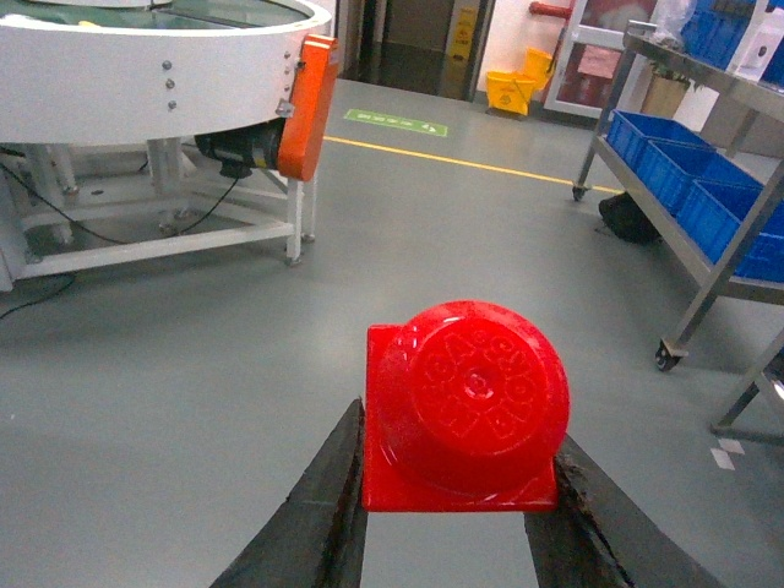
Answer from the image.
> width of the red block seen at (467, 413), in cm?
3.1 cm or so.
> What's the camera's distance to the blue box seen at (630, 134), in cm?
Roughly 228.8 cm from the viewpoint.
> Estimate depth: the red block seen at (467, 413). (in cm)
I'd say 6.8 cm.
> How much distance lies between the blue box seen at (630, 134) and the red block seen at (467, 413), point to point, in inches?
Close to 102.3 in.
